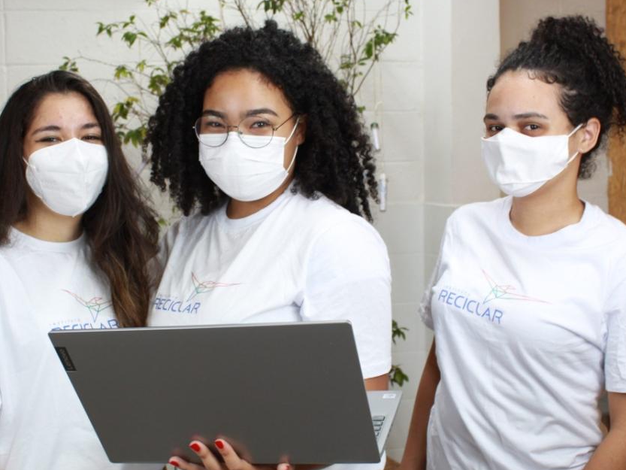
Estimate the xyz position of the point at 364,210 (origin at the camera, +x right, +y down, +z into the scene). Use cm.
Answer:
(11, -5, 164)

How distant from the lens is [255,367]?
1.09 metres

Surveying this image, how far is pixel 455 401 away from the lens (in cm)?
151

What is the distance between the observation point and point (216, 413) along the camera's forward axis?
1.16 m

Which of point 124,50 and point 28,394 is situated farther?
point 124,50

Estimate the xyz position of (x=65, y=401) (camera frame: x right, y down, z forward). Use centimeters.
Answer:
(-44, 30, 141)

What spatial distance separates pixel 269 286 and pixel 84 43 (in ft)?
6.83

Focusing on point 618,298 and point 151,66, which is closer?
point 618,298

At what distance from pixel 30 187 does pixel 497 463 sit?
1.02 meters

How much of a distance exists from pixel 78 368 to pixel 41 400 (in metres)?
0.29

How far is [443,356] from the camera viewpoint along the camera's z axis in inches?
61.1

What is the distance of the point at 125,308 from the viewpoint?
4.96ft

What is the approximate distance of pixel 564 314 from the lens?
1.41 m

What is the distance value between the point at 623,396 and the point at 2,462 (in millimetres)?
1094

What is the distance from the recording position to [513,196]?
5.16ft

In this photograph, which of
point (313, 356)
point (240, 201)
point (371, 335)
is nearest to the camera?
point (313, 356)

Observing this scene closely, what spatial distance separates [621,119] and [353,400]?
0.85 metres

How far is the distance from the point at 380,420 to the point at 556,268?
1.56 ft

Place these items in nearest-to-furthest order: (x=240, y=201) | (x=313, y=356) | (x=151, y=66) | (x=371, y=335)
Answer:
(x=313, y=356), (x=371, y=335), (x=240, y=201), (x=151, y=66)

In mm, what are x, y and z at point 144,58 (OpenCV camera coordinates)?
(-668, -701, 3144)

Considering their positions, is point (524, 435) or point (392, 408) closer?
point (392, 408)

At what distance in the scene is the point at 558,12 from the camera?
142 inches

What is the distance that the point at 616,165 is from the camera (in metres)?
3.54
